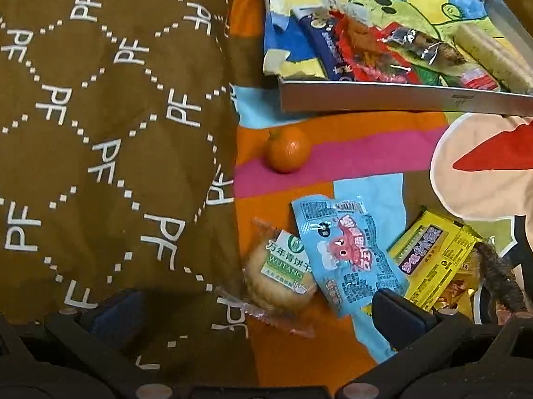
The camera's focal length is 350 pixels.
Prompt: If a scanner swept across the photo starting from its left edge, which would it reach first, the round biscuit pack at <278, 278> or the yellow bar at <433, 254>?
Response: the round biscuit pack

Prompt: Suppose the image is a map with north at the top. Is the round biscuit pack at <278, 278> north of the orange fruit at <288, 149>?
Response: no

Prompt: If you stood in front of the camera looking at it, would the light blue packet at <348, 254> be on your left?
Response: yes

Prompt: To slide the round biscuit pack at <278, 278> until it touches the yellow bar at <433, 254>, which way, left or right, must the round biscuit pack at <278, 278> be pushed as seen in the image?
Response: right

